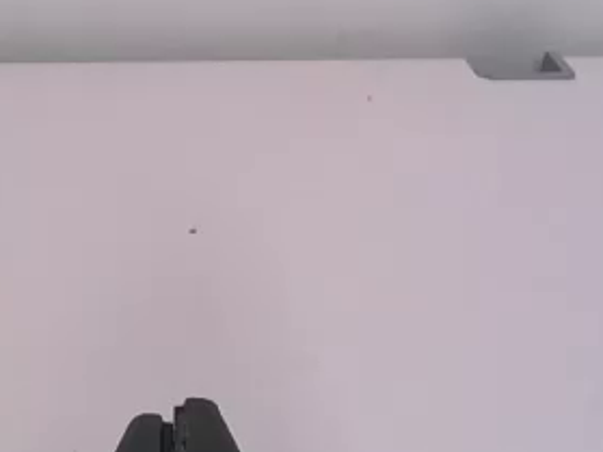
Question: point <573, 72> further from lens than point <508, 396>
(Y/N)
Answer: Y.

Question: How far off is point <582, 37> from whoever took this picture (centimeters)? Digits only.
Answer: 62.5

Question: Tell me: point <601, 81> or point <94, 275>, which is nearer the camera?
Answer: point <94, 275>

